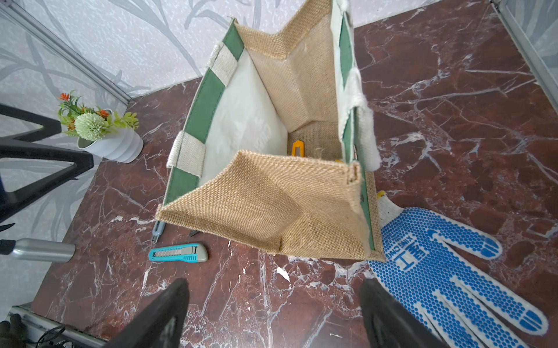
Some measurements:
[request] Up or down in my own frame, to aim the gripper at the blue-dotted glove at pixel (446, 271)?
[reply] Down
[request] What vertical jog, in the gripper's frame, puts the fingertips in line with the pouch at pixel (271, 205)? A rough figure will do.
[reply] Down by 4 cm
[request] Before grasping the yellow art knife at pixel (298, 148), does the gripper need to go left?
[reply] No
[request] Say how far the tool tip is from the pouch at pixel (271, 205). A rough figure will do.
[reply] About 13 cm
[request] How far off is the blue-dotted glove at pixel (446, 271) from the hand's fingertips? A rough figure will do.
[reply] About 29 cm
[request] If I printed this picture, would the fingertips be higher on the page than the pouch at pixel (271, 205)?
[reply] No
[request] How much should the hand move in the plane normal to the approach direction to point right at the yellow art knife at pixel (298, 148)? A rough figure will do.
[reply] Right by 5 cm, then down by 5 cm
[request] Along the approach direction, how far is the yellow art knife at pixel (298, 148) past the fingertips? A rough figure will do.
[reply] About 32 cm
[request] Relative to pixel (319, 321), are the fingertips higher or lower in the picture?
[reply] Higher
